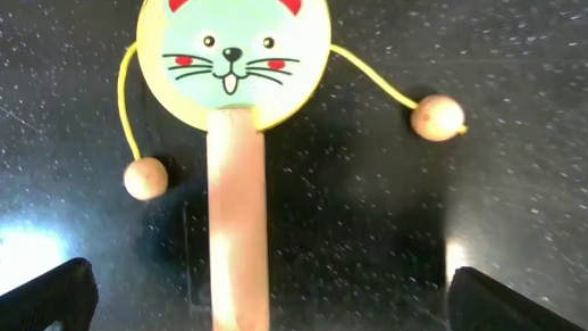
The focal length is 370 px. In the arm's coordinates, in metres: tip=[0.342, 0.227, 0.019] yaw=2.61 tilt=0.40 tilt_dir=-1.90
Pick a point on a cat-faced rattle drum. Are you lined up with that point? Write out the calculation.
Cat-faced rattle drum: at (236, 117)
Spot straight below the gripper: (273, 268)
Offset right in the picture ≈ -0.007 m
Offset up in the picture ≈ 0.040 m
Picture right, in the arm's axes = (cos(yaw), sin(yaw)) = (cos(2.61), sin(2.61)) = (-0.862, 0.507)
Picture up, in the arm's axes = (-sin(yaw), cos(yaw)) = (-0.507, -0.862)
Move = offset right × picture right + offset up × picture up = -0.007 × (-0.862, 0.507) + 0.040 × (-0.507, -0.862) = (-0.014, -0.038) m
Target = tip + move = (0.342, 0.227) + (-0.014, -0.038) = (0.328, 0.189) m
Distance to move = √((-0.014)² + (-0.038)²) = 0.040 m
Lined up (within 0.02 m)? 0.040 ≥ 0.02, so no
